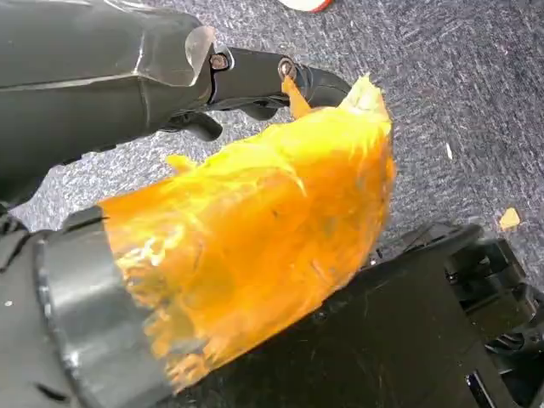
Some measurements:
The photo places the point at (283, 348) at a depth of 10.9 cm.
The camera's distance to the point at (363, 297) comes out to 13.4 cm.
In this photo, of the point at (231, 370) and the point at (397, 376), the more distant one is the point at (397, 376).
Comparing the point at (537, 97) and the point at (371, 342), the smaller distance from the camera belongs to the point at (371, 342).
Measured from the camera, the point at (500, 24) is 53.8 cm away.
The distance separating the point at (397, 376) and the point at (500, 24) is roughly 59.1 cm.
